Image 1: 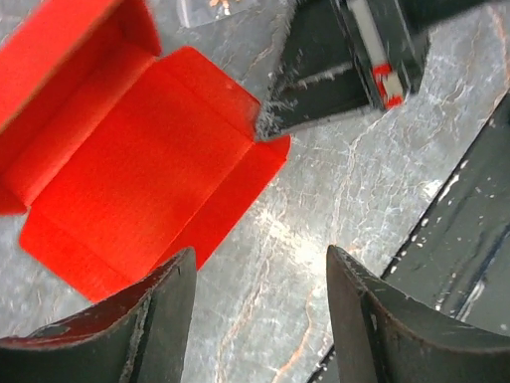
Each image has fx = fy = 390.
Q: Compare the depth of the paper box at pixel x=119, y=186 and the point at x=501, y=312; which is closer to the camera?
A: The paper box at pixel x=119, y=186 is nearer the lens.
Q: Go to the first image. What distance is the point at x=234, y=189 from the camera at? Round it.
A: 10 in.
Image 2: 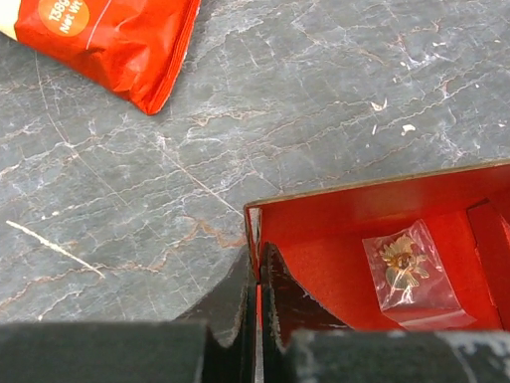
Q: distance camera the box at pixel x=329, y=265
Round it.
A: Depth: 8 in.
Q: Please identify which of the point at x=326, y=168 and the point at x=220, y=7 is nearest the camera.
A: It looks like the point at x=326, y=168 is nearer.
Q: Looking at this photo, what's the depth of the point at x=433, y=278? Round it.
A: Roughly 8 in from the viewpoint.
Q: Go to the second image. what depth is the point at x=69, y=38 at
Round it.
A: I'd say 9 in.
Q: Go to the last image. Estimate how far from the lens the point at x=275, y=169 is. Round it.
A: About 10 in from the camera.
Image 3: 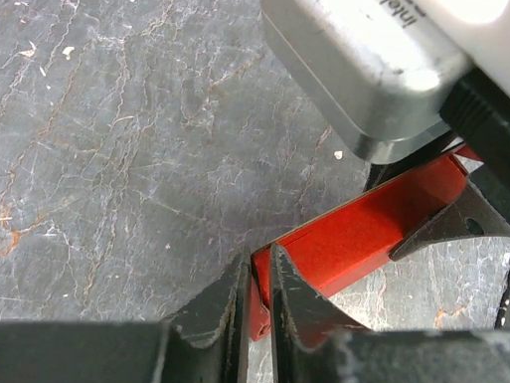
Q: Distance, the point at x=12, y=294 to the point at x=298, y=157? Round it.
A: I get 8 in.
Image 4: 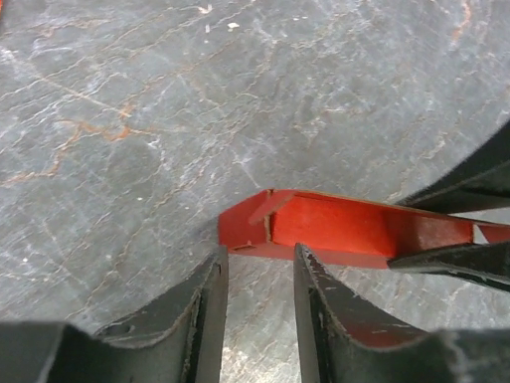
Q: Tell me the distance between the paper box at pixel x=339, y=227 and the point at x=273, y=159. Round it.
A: Around 4 in, point to point.
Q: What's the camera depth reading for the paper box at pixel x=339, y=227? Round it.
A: About 7 in from the camera.
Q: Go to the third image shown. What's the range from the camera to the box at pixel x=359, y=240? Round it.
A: 7 in.
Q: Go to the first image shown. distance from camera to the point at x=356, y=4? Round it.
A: I'd say 6 in.
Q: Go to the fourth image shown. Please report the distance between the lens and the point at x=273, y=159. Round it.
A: Depth: 11 in.
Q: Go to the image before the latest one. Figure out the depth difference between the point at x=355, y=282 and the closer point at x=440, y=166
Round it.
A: Close to 2 in.
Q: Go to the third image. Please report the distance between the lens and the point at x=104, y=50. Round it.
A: 11 in or so.
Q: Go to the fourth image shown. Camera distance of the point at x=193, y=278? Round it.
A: 4 in from the camera.
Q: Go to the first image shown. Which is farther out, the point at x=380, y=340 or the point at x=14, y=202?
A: The point at x=14, y=202, by depth.
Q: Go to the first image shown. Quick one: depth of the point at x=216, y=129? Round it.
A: It's 10 in away.
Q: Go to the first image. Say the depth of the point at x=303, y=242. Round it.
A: Roughly 10 in from the viewpoint.
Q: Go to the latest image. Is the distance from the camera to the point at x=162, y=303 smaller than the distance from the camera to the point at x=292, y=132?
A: Yes.
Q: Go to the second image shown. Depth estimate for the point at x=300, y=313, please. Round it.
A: Somewhere near 3 in.
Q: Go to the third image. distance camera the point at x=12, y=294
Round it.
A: Depth: 9 in.
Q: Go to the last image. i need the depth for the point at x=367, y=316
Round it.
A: 3 in or so.
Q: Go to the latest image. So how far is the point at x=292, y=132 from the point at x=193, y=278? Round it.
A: It's about 8 in.
